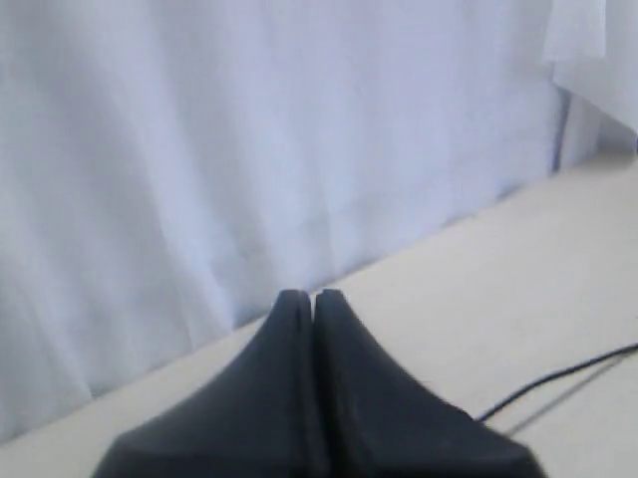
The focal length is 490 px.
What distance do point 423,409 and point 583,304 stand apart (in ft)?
2.330

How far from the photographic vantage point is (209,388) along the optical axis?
7.2cm

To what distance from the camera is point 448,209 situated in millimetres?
889

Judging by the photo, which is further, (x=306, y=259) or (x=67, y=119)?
(x=306, y=259)

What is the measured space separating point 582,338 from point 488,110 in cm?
40.3

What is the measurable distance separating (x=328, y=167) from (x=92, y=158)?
317 mm

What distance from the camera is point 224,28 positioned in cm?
56.3

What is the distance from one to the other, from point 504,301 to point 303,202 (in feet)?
1.054

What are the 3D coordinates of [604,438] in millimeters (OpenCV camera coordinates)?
(291, 225, 501)

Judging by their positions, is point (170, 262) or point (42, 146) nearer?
point (42, 146)

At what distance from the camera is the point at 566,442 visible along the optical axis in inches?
19.82

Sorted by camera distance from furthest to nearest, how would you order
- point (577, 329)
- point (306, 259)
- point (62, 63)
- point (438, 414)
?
point (306, 259) > point (577, 329) > point (62, 63) > point (438, 414)

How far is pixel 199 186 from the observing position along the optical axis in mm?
625

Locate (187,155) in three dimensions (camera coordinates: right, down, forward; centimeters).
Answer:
(-15.8, -7.5, 60.1)

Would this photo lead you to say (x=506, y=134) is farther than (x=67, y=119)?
Yes

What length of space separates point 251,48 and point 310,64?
0.279ft

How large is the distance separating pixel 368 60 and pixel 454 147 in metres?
0.246

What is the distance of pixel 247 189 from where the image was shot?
2.176ft

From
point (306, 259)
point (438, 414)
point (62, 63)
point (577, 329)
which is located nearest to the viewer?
point (438, 414)

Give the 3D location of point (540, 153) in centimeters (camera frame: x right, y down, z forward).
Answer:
(43.5, -12.2, 96.1)

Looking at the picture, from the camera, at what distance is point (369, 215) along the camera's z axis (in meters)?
0.798

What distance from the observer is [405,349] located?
649mm

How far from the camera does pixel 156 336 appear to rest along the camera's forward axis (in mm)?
673
